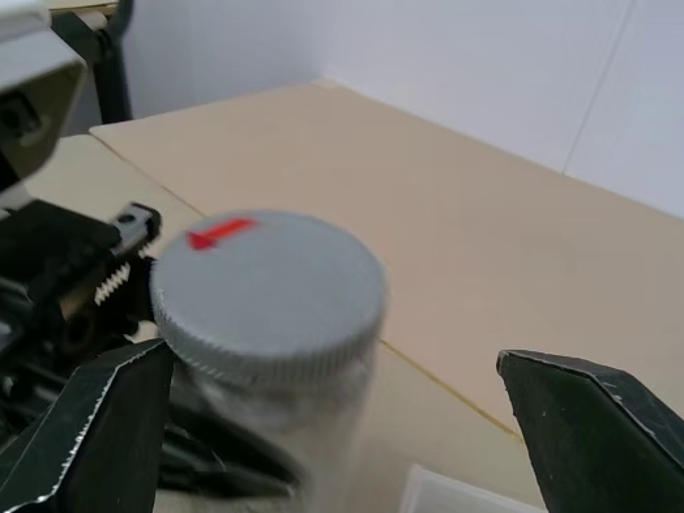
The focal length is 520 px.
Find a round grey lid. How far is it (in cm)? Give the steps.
Location: (268, 299)
Opposite edges: (152, 298), (385, 298)
Span in the image = 385 - 152 = 233 px
Physical span ≈ 4.8 cm
Depth = focal length · physical span / span in the image = 520 · 4.8 / 233 = 10.7 cm
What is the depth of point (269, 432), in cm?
11.3
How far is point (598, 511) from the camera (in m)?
0.072
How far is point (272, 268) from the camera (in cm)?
11.3
